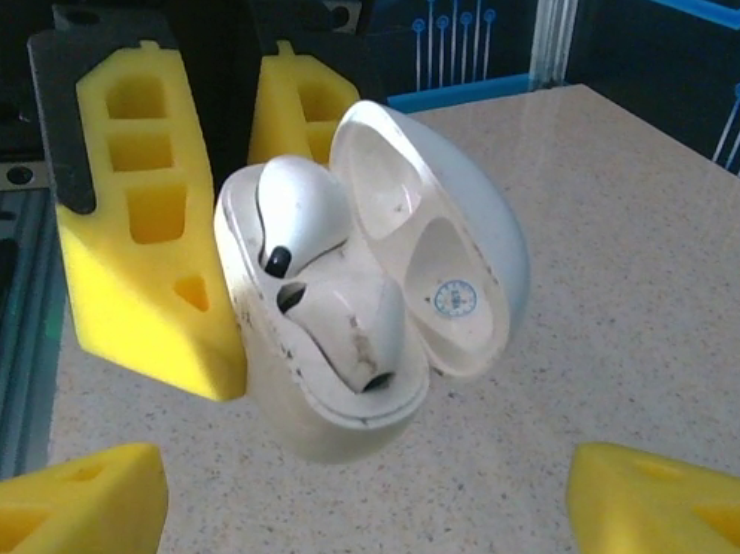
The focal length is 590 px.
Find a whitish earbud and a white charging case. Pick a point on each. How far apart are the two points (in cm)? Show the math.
Whitish earbud: pixel (352, 313), depth ≈ 7.7 cm
White charging case: pixel (435, 227), depth ≈ 8.3 cm
Difference across the image ≈ 1.7 cm
Depth difference = 8.3 - 7.7 = 0.6 cm
Total distance = sqrt(difference across the image^2 + depth difference^2) = sqrt(1.7^2 + 0.6^2) = 1.8 cm
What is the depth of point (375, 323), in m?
0.076
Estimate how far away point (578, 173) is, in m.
0.657
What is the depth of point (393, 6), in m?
0.794
